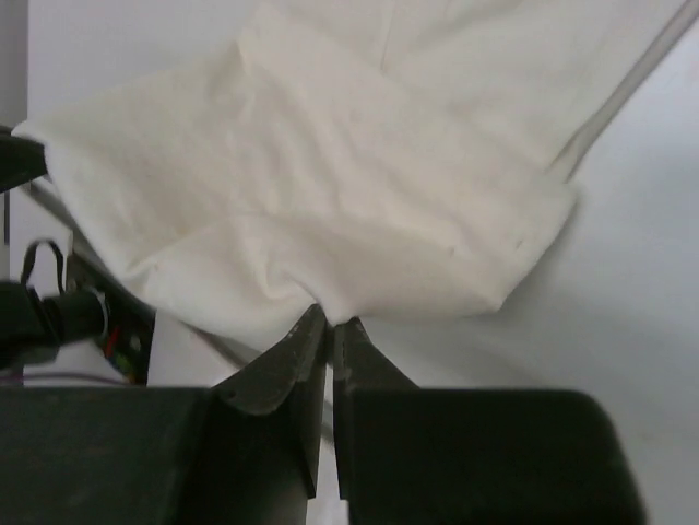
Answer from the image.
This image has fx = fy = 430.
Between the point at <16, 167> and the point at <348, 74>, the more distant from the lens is the point at <348, 74>.
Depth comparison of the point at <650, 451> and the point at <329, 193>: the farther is the point at <329, 193>.
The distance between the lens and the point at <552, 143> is 23 cm.
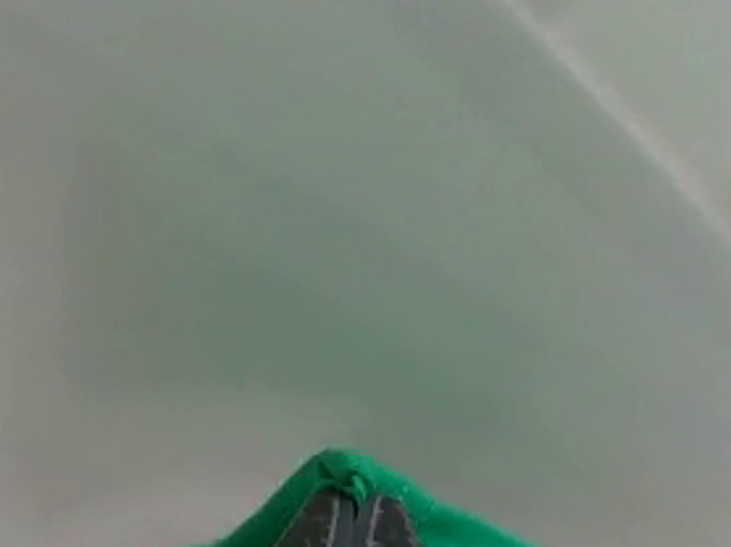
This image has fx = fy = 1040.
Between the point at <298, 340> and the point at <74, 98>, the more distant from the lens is the point at <298, 340>.
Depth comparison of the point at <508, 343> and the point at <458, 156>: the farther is the point at <508, 343>.
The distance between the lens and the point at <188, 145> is 49 cm.
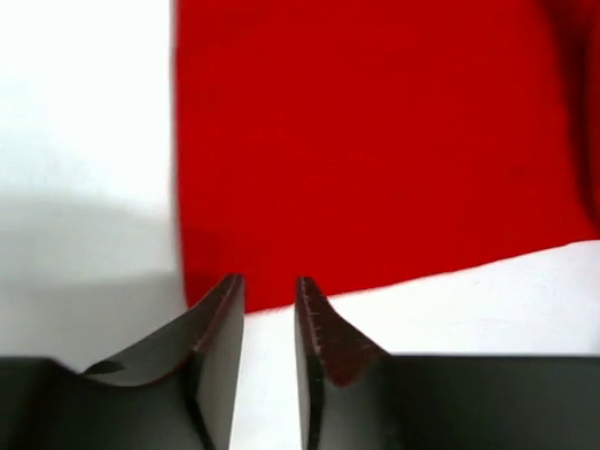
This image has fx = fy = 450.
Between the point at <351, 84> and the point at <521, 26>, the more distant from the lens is the point at <521, 26>.
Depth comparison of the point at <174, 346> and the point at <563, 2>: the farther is the point at <563, 2>.
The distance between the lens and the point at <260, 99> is 18 cm.
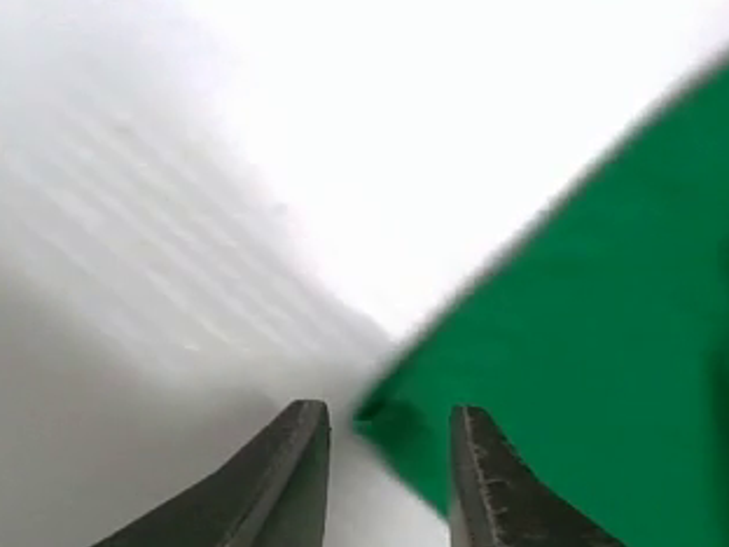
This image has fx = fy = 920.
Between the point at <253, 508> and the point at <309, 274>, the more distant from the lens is the point at <309, 274>.
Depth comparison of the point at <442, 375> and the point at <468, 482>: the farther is the point at <442, 375>.
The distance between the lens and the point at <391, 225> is 17 cm.
